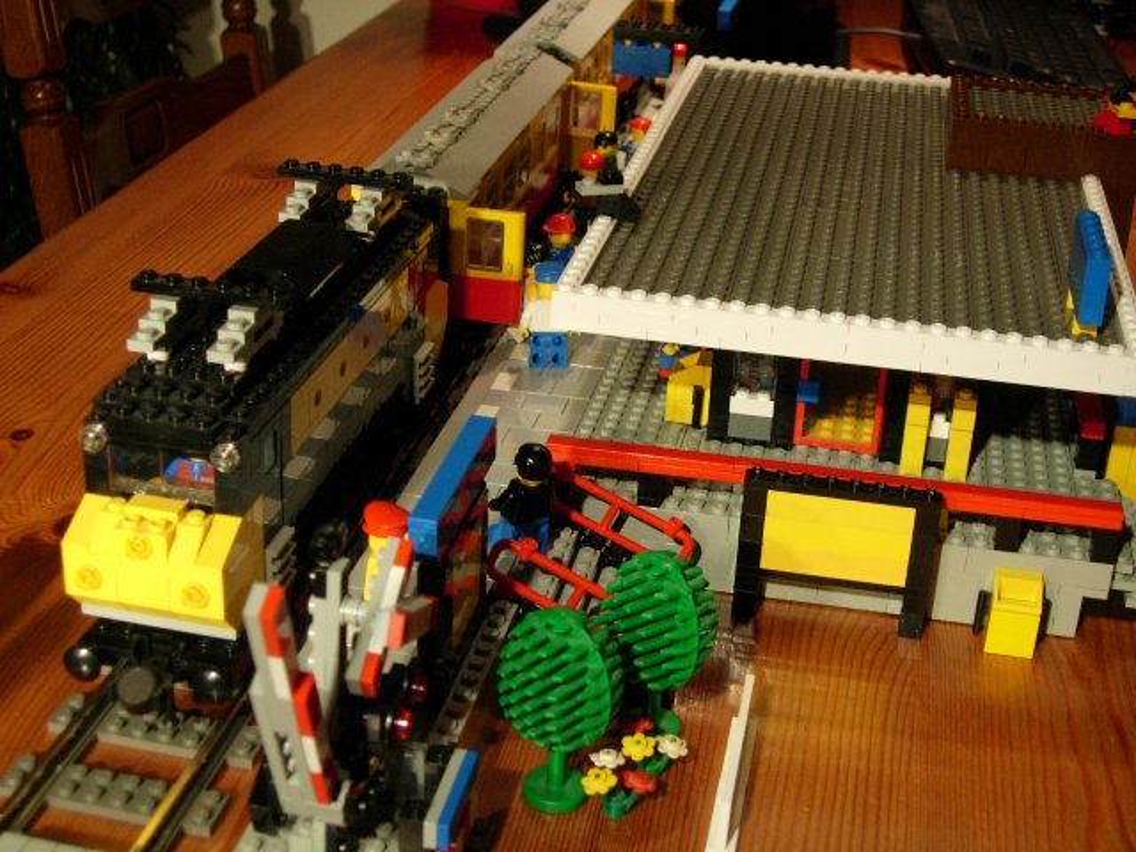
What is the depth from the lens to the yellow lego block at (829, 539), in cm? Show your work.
Edge pixels: (763, 529), (911, 549)
Actual size across the view: about 5.0 cm
Size in pixels = sqrt((911 - 763)^2 + (549 - 529)^2) = 149 px
Focal length: about 1670 px
Depth = focal length * actual size / size in pixels = 1670 * 5.0 / 149 = 56.0 cm
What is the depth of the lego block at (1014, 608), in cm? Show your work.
Edge pixels: (1021, 569), (1008, 657)
Actual size across the view: about 2.9 cm
Size in pixels = sqrt((1021 - 1008)^2 + (657 - 569)^2) = 89 px
Depth = focal length * actual size / size in pixels = 1670 * 2.9 / 89 = 54.4 cm
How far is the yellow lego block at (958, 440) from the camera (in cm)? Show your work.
Edge pixels: (968, 388), (954, 481)
Actual size across the view: about 3.4 cm
Size in pixels = sqrt((968 - 954)^2 + (481 - 388)^2) = 94 px
Depth = focal length * actual size / size in pixels = 1670 * 3.4 / 94 = 60.4 cm
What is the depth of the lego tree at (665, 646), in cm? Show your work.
Edge pixels: (657, 551), (657, 721)
Actual size across the view: about 5.0 cm
Size in pixels = 721 - 551 = 170 px
Depth = focal length * actual size / size in pixels = 1670 * 5.0 / 170 = 49.1 cm
